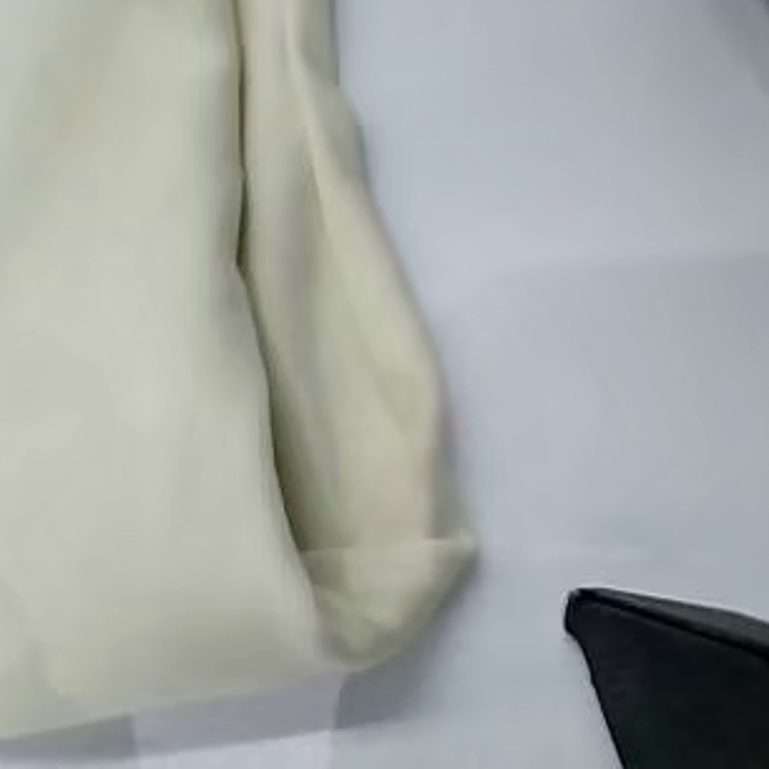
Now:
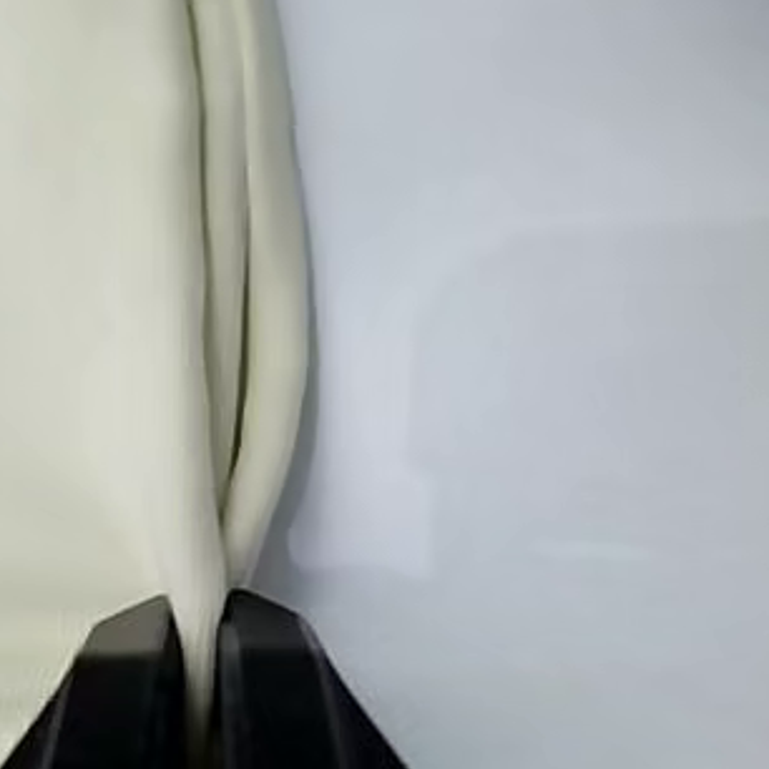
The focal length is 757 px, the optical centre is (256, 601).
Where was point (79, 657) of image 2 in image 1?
moved
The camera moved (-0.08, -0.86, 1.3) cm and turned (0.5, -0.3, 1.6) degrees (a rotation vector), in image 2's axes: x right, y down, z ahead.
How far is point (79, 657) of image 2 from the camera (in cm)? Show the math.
In image 1: it moved, so can't triangulate
Estimated depth ≈ 7.4 cm
